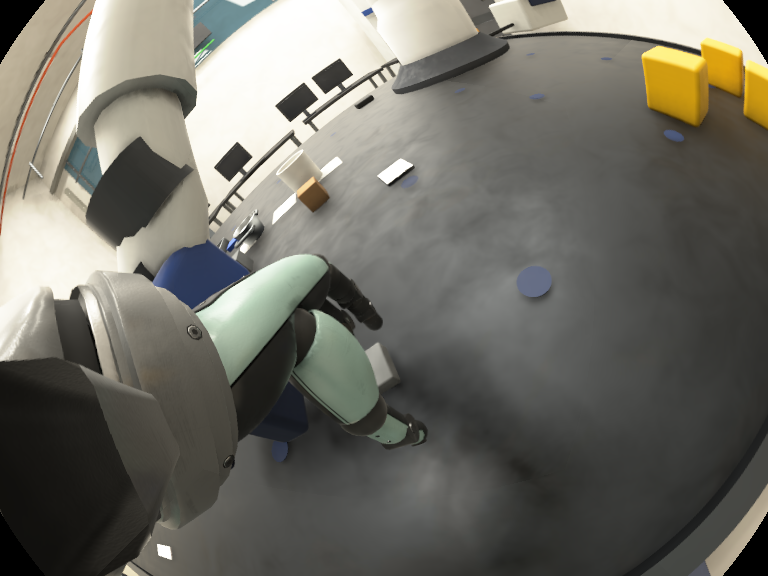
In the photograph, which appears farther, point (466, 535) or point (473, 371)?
point (473, 371)

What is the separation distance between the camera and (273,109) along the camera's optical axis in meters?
3.640

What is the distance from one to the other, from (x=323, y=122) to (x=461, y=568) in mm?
5207

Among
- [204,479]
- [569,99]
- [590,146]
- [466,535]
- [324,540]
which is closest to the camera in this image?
[204,479]

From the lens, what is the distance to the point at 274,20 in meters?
2.573

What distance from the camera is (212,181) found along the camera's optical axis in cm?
399.4

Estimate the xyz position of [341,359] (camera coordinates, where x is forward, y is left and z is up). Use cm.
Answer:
(8.9, 1.5, -2.4)

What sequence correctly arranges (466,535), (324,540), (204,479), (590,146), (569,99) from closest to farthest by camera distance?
(204,479) < (466,535) < (324,540) < (590,146) < (569,99)

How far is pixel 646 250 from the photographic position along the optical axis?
0.464 ft

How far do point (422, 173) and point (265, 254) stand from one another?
1.314 ft

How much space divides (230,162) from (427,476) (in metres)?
3.356

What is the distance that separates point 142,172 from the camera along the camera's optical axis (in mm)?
133

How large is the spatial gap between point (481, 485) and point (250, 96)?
5217 millimetres

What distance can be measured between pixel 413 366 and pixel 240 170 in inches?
127.88

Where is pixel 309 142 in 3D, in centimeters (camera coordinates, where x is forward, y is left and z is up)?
(120.5, 38.4, 75.0)

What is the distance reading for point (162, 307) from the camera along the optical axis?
4.0 centimetres

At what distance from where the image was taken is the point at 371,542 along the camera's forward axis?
141mm

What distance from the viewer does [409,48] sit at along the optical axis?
0.662 m

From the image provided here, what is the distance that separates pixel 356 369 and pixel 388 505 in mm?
151

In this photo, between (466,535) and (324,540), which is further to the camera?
(324,540)

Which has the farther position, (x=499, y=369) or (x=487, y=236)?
(x=487, y=236)

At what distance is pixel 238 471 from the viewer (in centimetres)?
25.5

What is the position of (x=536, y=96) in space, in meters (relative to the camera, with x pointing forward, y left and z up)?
(0.338, -0.273, 0.343)
